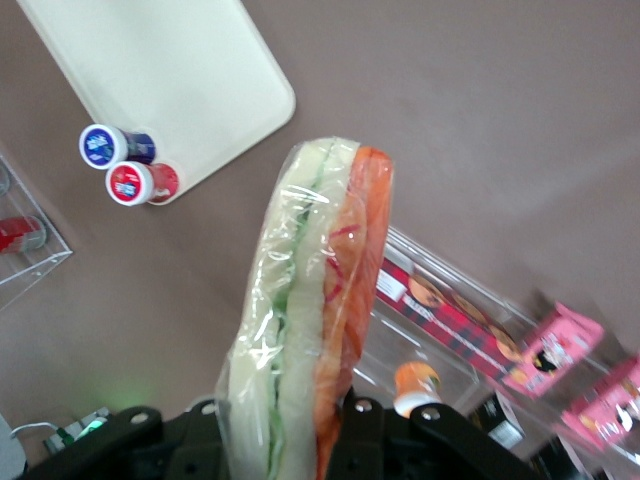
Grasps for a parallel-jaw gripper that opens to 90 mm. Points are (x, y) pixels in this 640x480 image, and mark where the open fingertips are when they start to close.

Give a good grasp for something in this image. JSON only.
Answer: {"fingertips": [[102, 172], [137, 129]]}

